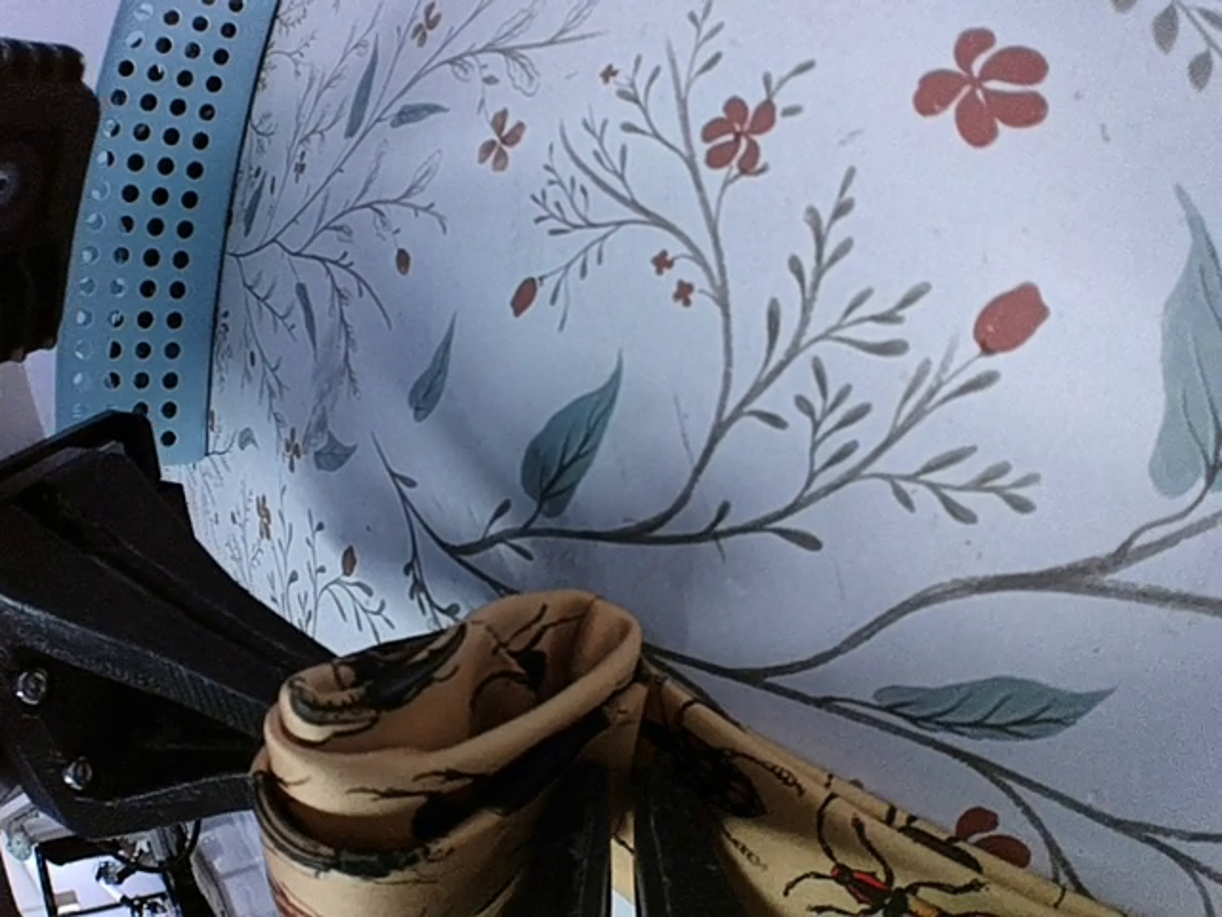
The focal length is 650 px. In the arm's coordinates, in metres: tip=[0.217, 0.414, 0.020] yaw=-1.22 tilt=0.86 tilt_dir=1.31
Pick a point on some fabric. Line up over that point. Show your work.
Fabric: at (388, 816)
Where the gripper would land: (623, 788)
Gap right in the image ≈ -0.002 m
Gap up in the image ≈ 0.009 m (measured in the arm's xy plane; from this camera angle, the point appears below the landing spot)
Image right, in the arm's axes = (cos(yaw), sin(yaw)) = (cos(-1.22), sin(-1.22)) = (0.344, -0.939)
Image up, in the arm's axes = (-sin(yaw), cos(yaw)) = (0.939, 0.344)
Move = gap right · image right + gap up · image up = -0.002 · (0.344, -0.939) + 0.009 · (0.939, 0.344) = (0.008, 0.005) m
New position = tip + move = (0.217, 0.414) + (0.008, 0.005) = (0.225, 0.419) m
Length of the move = √(0.008² + 0.005²) = 0.009 m
Already lined up (within 0.02 m)? 0.009 < 0.02, so yes
